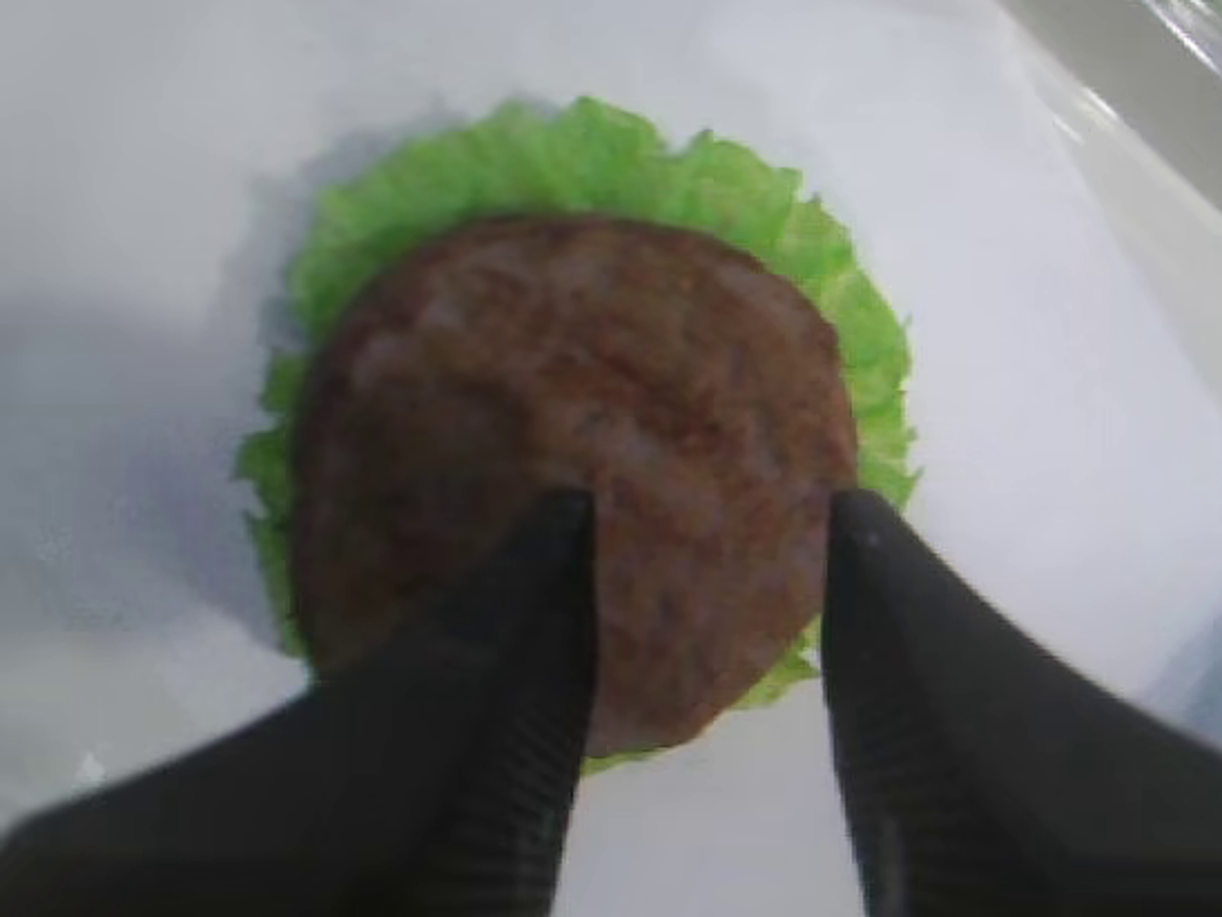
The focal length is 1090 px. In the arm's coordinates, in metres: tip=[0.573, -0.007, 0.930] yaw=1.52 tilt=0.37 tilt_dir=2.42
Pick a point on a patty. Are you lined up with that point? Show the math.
Patty: pixel (567, 438)
Spot straight below the gripper: (642, 482)
Gap right in the image ≈ -0.011 m
Gap up in the image ≈ 0.006 m
Image right, in the arm's axes = (cos(yaw), sin(yaw)) = (cos(1.52), sin(1.52)) = (0.051, 0.999)
Image up, in the arm's axes = (-sin(yaw), cos(yaw)) = (-0.999, 0.051)
Move = gap right × image right + gap up × image up = -0.011 × (0.051, 0.999) + 0.006 × (-0.999, 0.051) = (-0.007, -0.011) m
Goal = tip + move = (0.573, -0.007) + (-0.007, -0.011) = (0.566, -0.018) m
Distance to move = √((-0.007)² + (-0.011)²) = 0.013 m
Lined up (within 0.02 m)? 0.013 < 0.02, so yes
